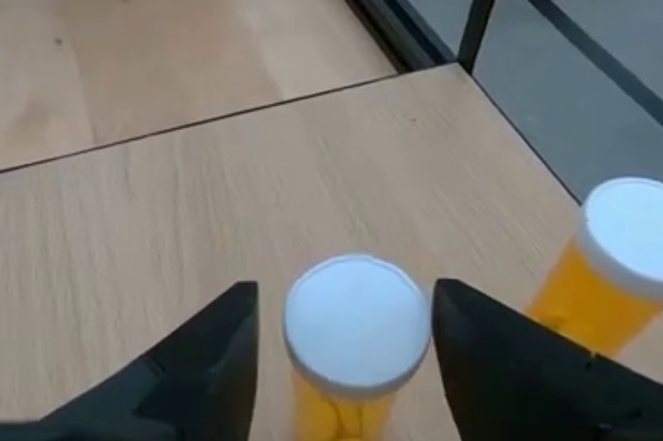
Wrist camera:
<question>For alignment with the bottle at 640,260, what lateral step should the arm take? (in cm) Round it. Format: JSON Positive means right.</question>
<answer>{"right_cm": 6}</answer>
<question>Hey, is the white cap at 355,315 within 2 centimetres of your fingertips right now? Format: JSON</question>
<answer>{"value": true}</answer>
